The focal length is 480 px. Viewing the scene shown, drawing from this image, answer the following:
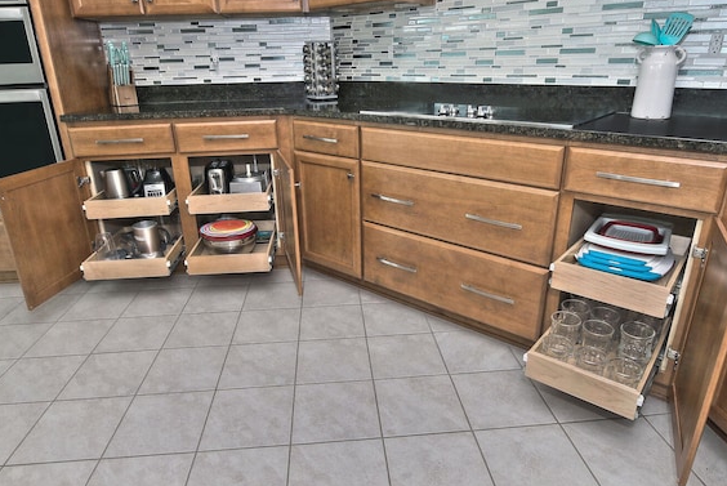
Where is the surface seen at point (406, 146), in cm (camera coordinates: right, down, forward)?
(17, -39, 195)

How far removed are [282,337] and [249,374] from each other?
0.88 ft

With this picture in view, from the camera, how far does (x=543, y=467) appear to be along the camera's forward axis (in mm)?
1362

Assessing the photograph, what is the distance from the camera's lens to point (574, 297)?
5.90 ft

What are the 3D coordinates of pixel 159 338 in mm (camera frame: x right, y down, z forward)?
(-867, 405, 2057)

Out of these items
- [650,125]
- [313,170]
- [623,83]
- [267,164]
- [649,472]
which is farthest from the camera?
[267,164]

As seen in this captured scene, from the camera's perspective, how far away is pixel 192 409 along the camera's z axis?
163 cm

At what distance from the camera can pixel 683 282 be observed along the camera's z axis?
146 centimetres

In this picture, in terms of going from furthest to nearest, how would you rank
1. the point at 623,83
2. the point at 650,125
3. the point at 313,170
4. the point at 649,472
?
1. the point at 313,170
2. the point at 623,83
3. the point at 650,125
4. the point at 649,472

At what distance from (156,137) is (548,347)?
1998 millimetres

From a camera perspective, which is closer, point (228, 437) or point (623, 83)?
point (228, 437)

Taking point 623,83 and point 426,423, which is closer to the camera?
point 426,423

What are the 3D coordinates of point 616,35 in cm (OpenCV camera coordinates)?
(98, -80, 187)

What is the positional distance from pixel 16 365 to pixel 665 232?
2.41 meters

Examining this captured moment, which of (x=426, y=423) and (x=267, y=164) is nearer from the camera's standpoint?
(x=426, y=423)

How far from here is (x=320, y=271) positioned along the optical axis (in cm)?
263

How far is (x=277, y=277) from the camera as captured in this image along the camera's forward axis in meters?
2.58

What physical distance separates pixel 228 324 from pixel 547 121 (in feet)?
5.05

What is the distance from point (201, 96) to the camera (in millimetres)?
2855

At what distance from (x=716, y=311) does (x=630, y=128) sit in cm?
63

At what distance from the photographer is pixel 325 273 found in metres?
2.60

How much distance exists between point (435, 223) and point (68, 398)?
4.88 feet

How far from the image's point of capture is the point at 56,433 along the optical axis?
1539mm
